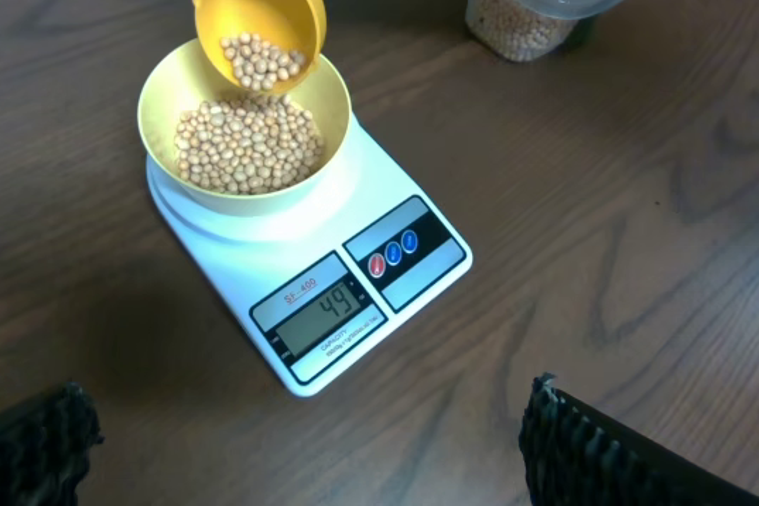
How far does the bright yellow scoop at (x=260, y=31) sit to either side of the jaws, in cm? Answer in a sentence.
It's 3.0 cm left.
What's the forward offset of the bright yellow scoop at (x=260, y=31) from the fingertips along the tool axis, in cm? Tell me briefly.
Around 21.7 cm forward.
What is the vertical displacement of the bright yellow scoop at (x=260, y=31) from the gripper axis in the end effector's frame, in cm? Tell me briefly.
Target offset 7.0 cm up.
